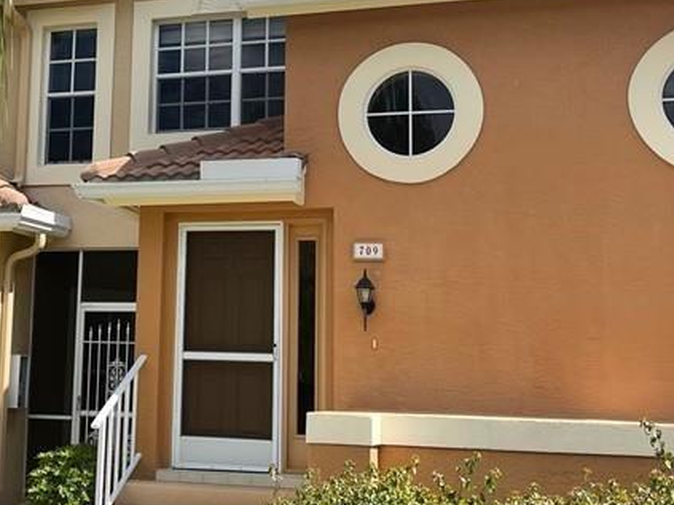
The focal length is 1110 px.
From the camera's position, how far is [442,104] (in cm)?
1131

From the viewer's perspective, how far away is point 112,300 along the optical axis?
14344 millimetres

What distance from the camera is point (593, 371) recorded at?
10.6m

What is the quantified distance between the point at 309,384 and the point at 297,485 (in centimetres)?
110

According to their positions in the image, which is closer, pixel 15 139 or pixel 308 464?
pixel 308 464

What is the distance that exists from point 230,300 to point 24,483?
4404mm

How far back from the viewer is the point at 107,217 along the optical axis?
14341 millimetres

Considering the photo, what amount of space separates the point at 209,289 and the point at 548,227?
12.2ft

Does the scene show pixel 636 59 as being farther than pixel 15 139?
No

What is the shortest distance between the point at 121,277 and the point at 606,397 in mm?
6472

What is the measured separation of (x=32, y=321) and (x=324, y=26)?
5945 millimetres

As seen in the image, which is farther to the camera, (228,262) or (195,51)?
(195,51)

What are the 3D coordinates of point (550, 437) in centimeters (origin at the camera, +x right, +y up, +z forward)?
(178, -156, 1005)

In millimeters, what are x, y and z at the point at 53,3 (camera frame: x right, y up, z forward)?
(-3887, 3420, 14716)

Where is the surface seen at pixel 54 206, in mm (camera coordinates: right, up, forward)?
(-3764, 605, 14481)

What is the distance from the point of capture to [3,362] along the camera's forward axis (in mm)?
13883

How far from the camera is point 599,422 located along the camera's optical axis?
1004 cm

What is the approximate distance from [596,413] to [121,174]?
205 inches

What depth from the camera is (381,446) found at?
33.9 feet

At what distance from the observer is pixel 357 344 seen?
11107 mm

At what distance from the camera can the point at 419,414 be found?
10524mm
